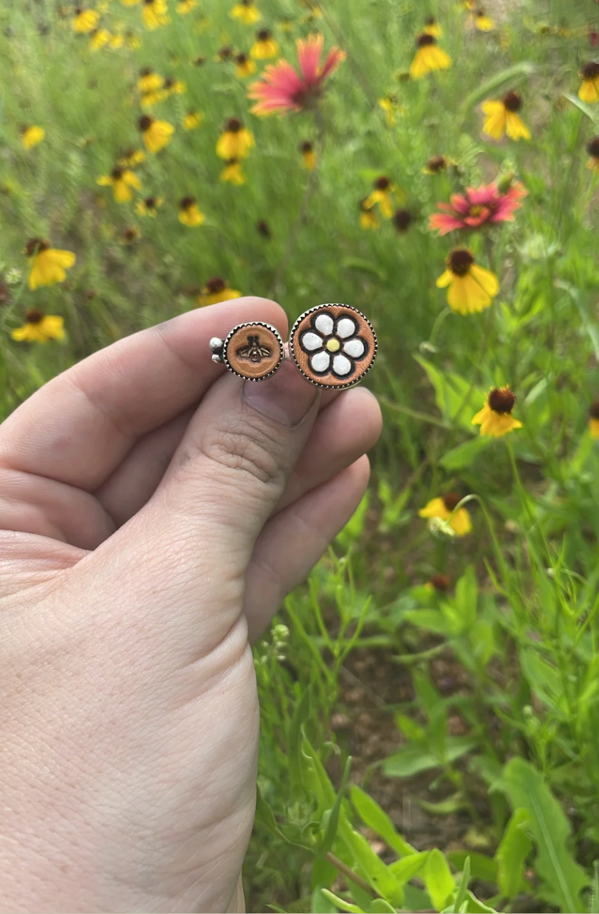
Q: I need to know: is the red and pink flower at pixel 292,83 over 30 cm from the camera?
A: Yep
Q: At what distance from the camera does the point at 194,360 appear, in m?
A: 0.312 m
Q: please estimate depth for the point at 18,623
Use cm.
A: 24.7 cm
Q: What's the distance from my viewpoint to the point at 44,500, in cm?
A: 30.4 cm
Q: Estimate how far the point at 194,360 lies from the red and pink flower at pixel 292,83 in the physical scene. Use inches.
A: 7.4 in
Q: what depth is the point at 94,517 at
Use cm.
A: 32.1 cm
